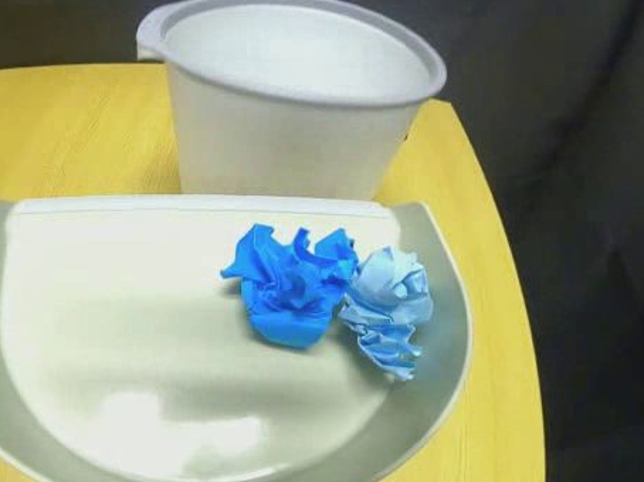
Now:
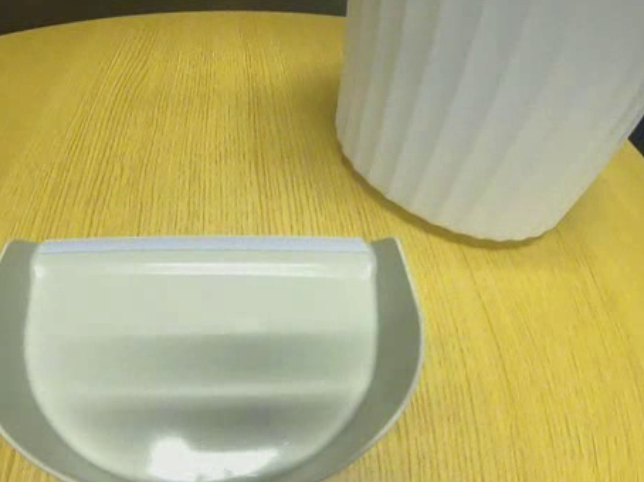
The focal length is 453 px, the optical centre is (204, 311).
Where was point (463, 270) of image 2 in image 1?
hidden
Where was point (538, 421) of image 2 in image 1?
out of view
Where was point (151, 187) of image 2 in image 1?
hidden
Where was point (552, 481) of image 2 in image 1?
out of view
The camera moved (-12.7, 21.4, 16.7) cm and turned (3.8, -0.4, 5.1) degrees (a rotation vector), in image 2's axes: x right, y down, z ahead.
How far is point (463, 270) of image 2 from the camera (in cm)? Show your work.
In image 1: hidden, so can't triangulate
Depth by eye ~ 23.2 cm
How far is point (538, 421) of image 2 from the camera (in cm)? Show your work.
In image 1: out of view, so can't triangulate
Depth by eye ~ 18.3 cm
